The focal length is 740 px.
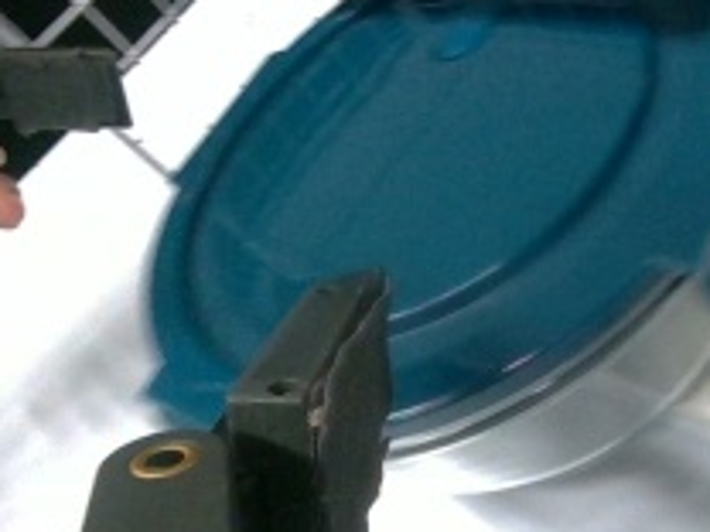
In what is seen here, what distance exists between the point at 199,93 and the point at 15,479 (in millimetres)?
228

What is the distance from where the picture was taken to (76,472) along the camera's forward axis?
306 millimetres

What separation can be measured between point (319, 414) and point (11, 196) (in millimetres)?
219

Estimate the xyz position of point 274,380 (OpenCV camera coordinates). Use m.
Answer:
(-0.008, 0.012, 0.077)

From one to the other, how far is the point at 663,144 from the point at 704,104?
0.015 metres

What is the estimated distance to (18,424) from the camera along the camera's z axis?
350 millimetres

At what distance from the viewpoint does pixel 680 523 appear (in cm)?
15.8

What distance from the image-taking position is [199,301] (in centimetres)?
18.2

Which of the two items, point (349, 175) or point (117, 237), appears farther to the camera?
point (117, 237)

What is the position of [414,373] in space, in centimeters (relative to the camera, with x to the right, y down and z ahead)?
(1.0, 1.8, 12.3)

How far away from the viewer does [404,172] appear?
0.175m

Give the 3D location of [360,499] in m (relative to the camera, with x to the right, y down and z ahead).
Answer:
(0.001, 0.027, 0.086)

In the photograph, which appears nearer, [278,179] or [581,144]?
[581,144]

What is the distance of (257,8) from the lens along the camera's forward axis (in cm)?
48.0

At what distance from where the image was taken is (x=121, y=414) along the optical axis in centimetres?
31.1

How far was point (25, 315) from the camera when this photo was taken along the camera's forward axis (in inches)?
16.15

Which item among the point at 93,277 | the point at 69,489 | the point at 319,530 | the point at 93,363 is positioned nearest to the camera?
the point at 319,530

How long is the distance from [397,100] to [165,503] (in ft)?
0.467

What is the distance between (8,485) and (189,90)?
0.240 meters

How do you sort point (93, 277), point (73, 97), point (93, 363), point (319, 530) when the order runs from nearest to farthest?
point (319, 530) → point (73, 97) → point (93, 363) → point (93, 277)

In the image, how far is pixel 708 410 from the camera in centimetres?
16.1

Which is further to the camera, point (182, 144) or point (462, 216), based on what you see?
point (182, 144)

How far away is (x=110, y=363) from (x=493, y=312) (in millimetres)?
251
